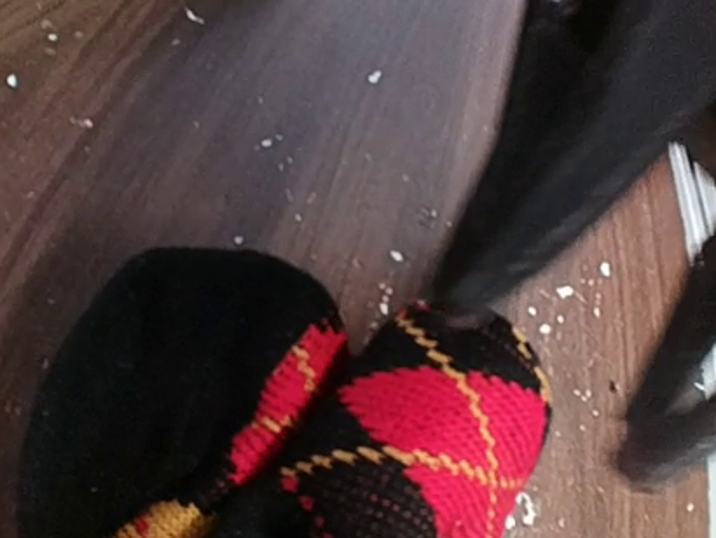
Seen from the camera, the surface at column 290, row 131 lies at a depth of 7 in.
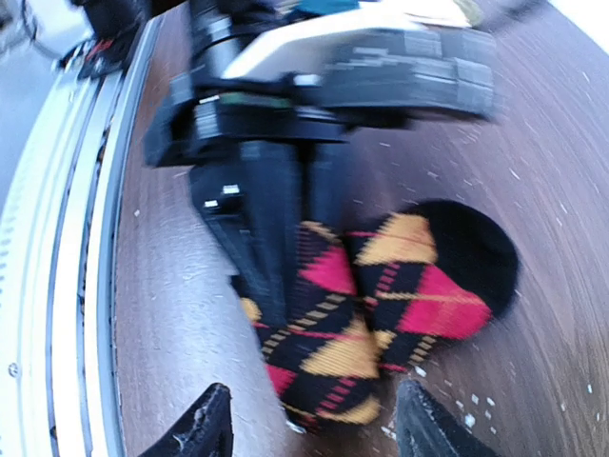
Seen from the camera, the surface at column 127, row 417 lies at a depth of 5 in.
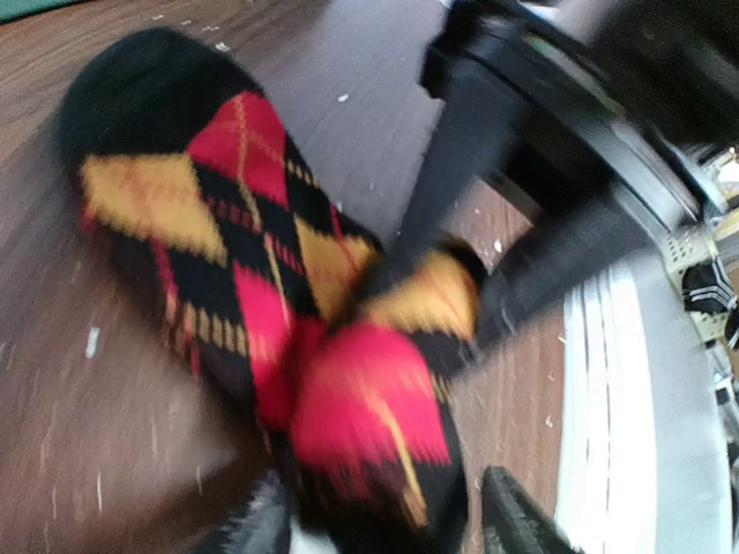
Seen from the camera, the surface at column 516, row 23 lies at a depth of 3 in.
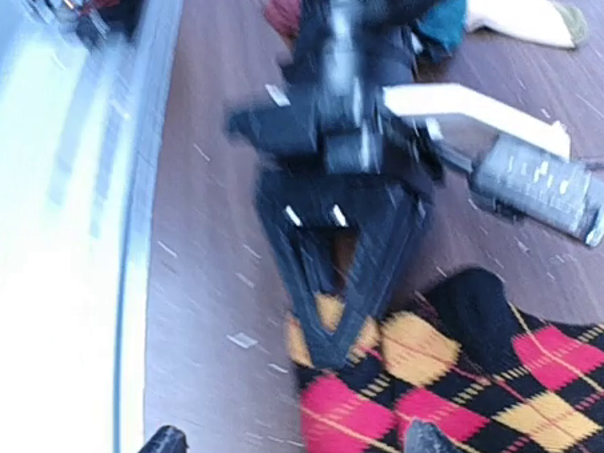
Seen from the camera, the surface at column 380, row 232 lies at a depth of 7 in.
